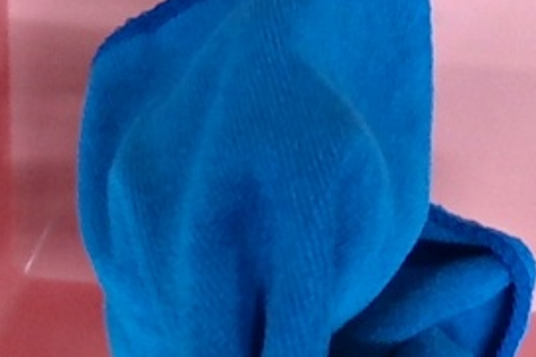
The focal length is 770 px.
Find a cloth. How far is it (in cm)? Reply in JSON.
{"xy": [278, 263], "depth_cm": 13.0}
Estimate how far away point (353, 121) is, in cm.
13.8
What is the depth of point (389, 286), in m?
0.18
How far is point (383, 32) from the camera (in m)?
0.16
